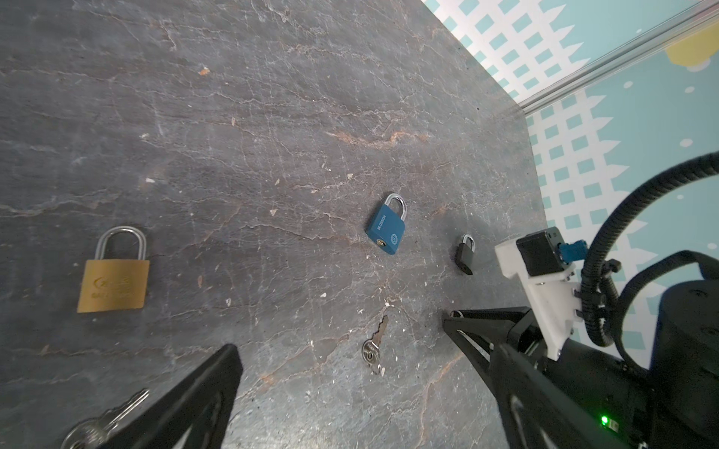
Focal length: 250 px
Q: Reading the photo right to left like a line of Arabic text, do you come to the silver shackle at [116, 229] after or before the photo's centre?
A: after
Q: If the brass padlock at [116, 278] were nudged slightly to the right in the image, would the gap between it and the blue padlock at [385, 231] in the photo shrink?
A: yes
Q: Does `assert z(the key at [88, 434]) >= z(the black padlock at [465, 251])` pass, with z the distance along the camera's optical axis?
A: no
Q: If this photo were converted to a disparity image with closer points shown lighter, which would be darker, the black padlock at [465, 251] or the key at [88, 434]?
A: the black padlock
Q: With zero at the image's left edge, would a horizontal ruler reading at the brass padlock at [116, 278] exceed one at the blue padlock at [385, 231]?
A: no
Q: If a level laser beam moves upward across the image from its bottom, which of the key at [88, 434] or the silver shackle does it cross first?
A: the key
